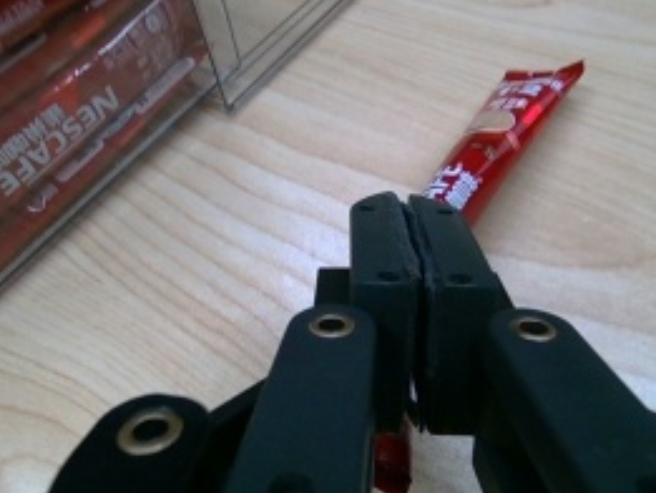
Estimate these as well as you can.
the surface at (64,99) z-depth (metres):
0.141
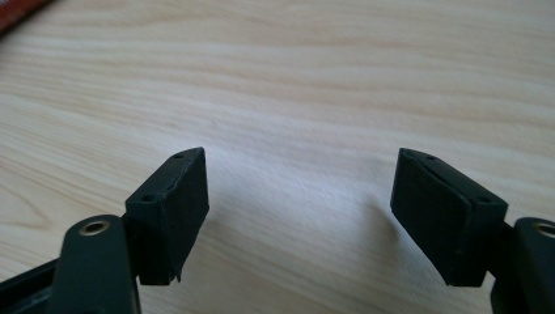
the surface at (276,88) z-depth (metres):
0.141
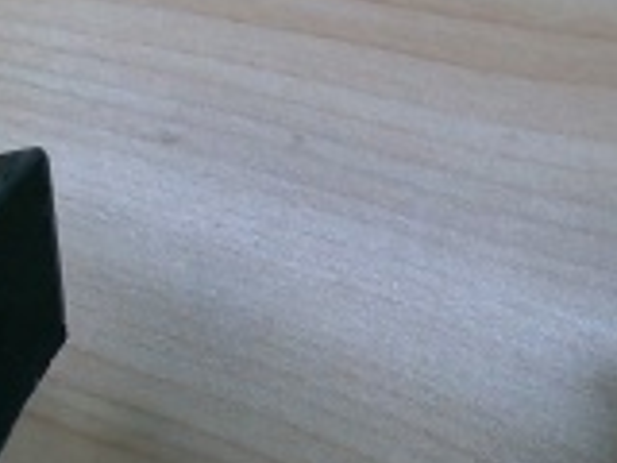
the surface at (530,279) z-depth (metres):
0.121
